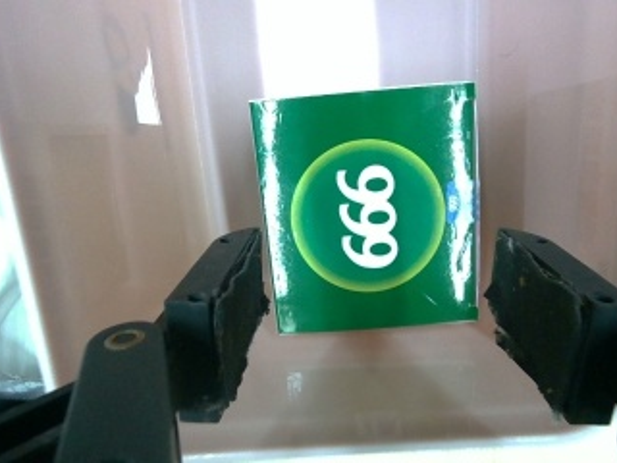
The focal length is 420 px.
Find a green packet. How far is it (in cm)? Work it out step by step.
Pixel: (367, 166)
Endpoints: (361, 92), (381, 327)
Span in the image = √((381 - 361)² + (327 - 92)²) = 236 px
True span ≈ 8.3 cm
Depth = focal length × true span / span in the image = 420 × 8.3 / 236 = 14.8 cm
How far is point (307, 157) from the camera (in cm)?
14.2
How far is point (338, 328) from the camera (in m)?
0.155
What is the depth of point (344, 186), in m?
0.144
